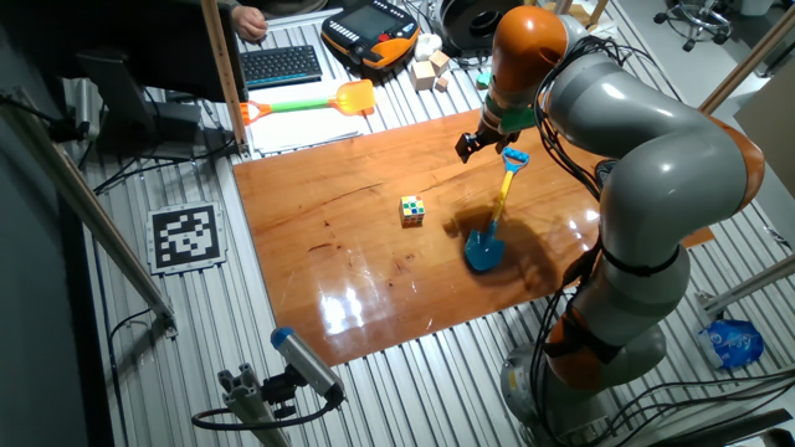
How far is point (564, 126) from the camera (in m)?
0.87
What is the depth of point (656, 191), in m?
0.69
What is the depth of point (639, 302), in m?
0.84
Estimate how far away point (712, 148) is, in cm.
70.7
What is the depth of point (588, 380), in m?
0.95
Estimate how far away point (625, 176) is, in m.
0.72
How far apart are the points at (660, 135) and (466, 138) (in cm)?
49.6
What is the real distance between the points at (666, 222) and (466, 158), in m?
0.64
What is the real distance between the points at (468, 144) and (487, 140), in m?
0.04
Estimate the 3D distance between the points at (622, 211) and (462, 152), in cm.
57.3
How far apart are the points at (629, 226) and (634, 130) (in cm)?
16.8
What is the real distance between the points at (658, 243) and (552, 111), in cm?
27.7
